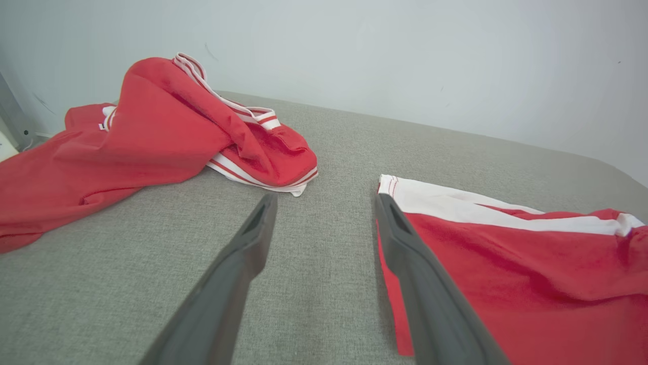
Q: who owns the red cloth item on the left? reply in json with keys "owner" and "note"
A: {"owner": null, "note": "can't tell from the photo"}
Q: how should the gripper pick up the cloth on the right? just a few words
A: pinch an edge and lift gently
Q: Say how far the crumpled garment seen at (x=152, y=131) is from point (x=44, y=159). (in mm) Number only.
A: 104
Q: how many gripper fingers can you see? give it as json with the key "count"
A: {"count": 2}
